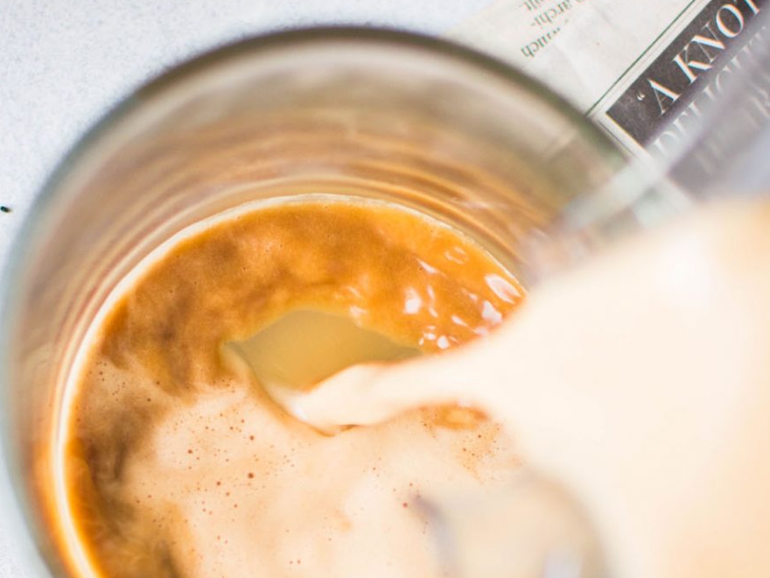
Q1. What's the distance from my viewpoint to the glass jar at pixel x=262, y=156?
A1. 22.8 centimetres

